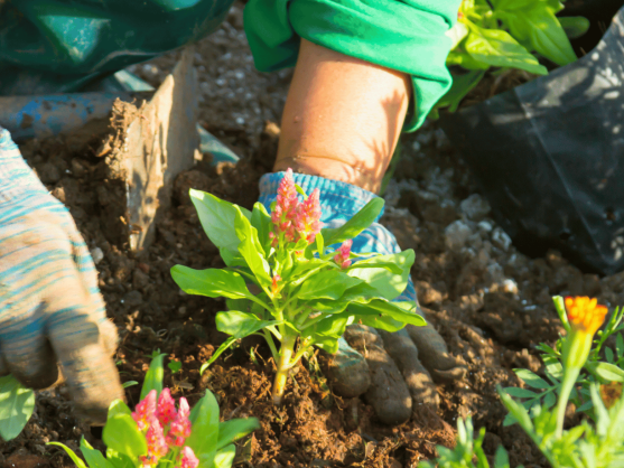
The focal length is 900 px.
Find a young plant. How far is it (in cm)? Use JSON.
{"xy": [296, 277], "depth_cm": 57.3}
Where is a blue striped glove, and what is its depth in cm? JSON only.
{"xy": [10, 280], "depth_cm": 61.3}
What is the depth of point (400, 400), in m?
0.673
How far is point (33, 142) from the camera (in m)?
0.781
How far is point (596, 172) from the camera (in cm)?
91.2
